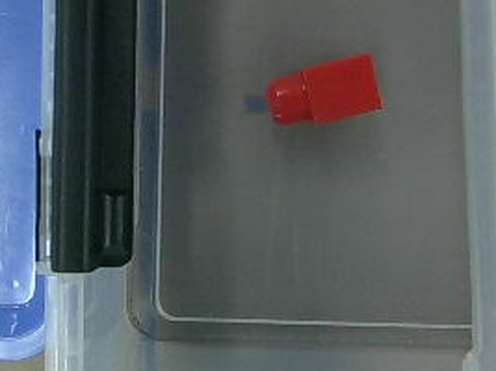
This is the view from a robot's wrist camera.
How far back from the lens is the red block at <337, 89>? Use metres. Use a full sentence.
From the viewpoint of this photo, the red block at <337, 89> is 0.465 metres away.

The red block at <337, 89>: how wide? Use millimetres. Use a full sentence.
The red block at <337, 89> has a width of 31 millimetres.

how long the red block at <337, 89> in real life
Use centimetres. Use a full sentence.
The real-world length of the red block at <337, 89> comes to approximately 5.8 centimetres.

